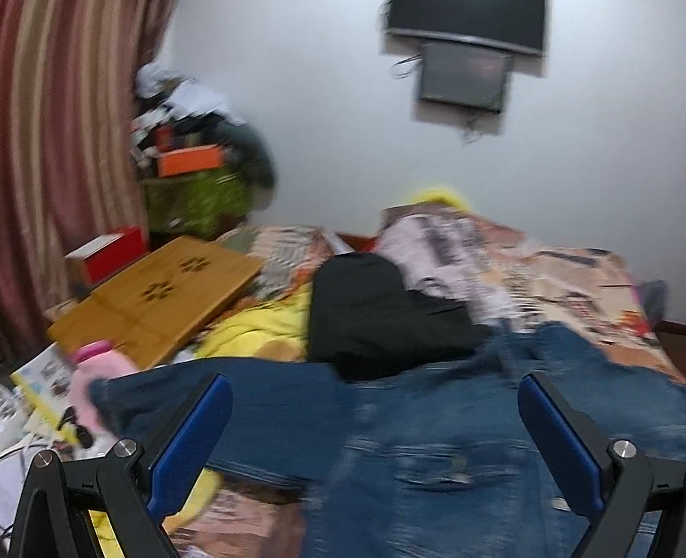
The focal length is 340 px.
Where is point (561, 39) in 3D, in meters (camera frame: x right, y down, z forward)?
(0.957, -1.097, 1.029)

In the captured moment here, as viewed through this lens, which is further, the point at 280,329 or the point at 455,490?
the point at 280,329

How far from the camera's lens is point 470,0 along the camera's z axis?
1043 mm

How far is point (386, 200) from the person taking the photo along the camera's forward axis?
1632 millimetres

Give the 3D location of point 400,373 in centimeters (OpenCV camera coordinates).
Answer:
(7.8, 13.1, 45.9)

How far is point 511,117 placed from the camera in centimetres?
128.3

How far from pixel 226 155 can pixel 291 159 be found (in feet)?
1.161

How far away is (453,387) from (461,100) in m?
1.290

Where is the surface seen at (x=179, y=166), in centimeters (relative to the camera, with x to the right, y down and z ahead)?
(-70.5, -47.1, 128.7)

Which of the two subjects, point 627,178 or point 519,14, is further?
point 627,178

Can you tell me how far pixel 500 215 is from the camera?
1.490 meters

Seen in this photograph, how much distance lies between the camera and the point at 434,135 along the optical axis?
1432 millimetres

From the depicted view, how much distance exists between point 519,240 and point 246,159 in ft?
4.222

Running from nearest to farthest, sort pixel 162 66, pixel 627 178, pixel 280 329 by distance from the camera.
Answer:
pixel 280 329 → pixel 627 178 → pixel 162 66

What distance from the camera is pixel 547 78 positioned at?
1144mm

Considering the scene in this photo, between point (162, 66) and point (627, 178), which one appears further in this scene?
point (162, 66)

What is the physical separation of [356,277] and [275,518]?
1.302 ft

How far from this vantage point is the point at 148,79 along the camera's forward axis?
4.677ft

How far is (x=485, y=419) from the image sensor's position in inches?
13.75

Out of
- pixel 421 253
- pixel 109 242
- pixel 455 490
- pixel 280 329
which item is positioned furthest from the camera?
pixel 109 242

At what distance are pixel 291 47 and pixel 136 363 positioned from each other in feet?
5.206

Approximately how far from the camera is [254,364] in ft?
1.437

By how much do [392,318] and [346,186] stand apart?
1278 millimetres
